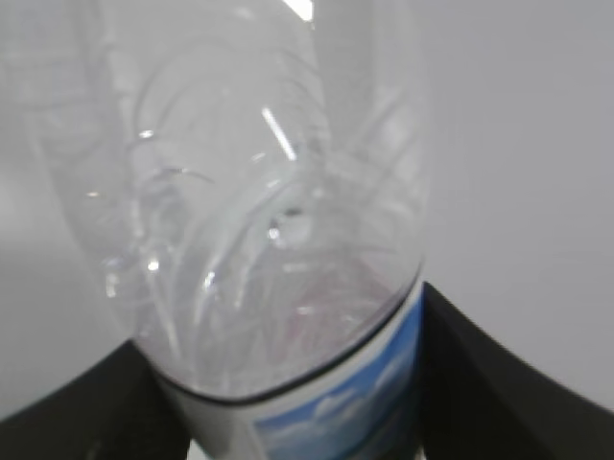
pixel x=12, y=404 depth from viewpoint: 8 inches.
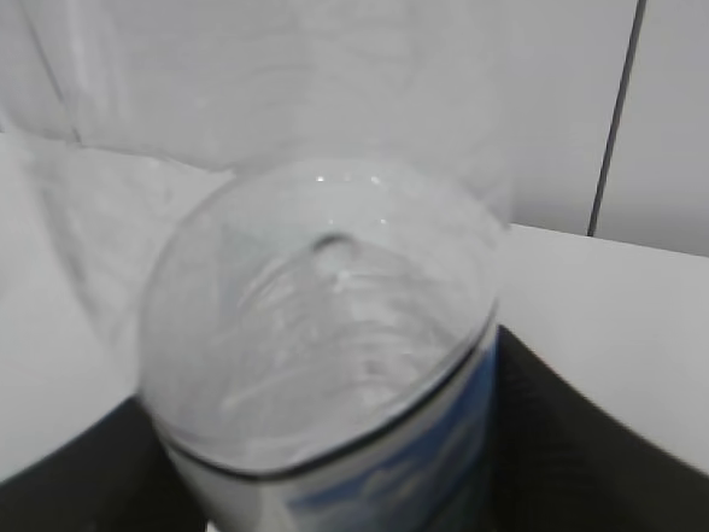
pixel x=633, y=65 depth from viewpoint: 11 inches.
